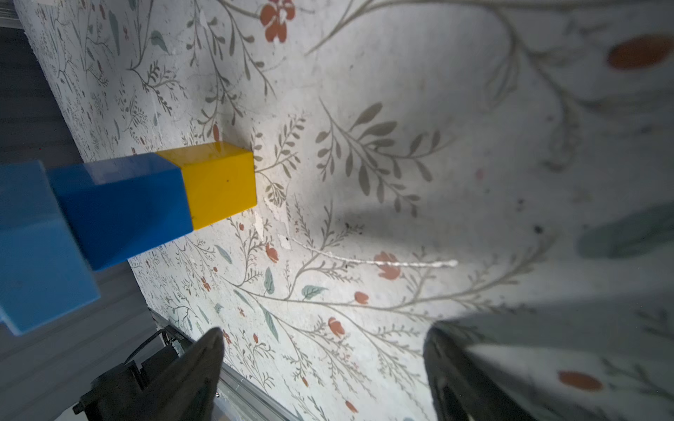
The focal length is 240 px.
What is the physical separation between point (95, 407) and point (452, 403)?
0.52m

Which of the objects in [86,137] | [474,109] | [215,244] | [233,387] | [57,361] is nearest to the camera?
[474,109]

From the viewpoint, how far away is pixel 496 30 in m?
0.06

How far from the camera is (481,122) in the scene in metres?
0.06

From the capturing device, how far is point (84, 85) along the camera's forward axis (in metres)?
0.34

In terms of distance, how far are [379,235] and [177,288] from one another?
367 mm

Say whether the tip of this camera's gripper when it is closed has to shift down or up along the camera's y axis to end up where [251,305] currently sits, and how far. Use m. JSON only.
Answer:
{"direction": "down", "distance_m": 0.027}

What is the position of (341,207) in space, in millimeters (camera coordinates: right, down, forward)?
(7, 0, 104)

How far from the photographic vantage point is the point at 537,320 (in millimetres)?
70

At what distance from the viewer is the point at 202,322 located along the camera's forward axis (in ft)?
1.05

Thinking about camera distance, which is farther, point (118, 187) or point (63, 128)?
point (63, 128)

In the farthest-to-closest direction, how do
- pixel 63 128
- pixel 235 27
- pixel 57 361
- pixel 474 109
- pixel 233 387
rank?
pixel 63 128 > pixel 57 361 > pixel 233 387 > pixel 235 27 > pixel 474 109

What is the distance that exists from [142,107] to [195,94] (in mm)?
110

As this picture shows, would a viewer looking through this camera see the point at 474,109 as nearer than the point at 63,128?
Yes

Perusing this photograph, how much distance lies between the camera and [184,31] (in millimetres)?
139

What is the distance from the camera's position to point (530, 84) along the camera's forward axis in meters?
0.06

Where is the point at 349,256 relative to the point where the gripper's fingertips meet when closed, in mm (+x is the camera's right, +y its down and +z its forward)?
(10, -29, 15)

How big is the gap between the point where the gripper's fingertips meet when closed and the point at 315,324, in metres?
0.05

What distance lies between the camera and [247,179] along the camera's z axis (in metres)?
0.14

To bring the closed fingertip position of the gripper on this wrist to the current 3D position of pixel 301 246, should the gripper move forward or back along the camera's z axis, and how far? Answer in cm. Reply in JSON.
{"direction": "forward", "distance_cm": 3.6}

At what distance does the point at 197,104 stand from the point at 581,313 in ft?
0.65

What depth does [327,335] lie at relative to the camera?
14.2 centimetres

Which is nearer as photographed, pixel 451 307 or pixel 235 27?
pixel 451 307

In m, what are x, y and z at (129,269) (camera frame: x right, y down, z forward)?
(-0.532, 0.159, 0.637)

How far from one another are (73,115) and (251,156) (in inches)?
23.12

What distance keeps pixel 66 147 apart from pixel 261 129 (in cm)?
78.8

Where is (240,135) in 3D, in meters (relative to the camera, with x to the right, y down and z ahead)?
(-0.049, -0.038, 0.135)
